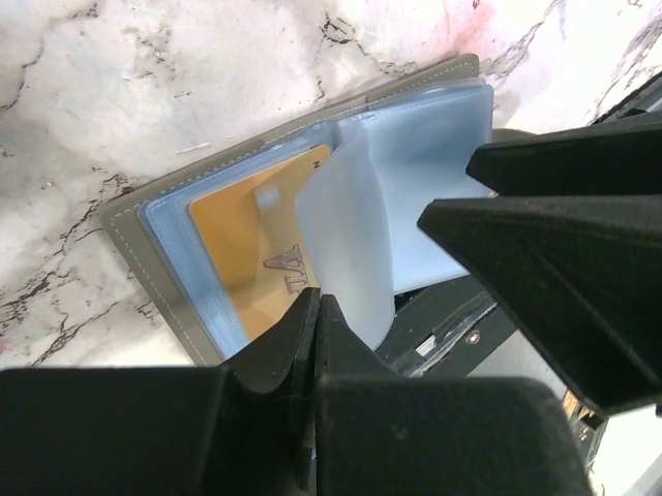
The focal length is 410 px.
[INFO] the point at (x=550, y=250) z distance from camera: 4.3 in
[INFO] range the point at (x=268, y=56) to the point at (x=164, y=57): 1.3 in
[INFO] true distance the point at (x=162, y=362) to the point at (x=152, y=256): 2.0 in
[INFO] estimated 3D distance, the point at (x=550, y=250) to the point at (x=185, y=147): 4.5 in
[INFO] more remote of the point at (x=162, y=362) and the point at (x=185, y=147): The point at (x=162, y=362)
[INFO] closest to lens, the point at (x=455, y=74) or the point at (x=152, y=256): The point at (x=152, y=256)
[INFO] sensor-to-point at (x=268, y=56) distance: 5.2 in
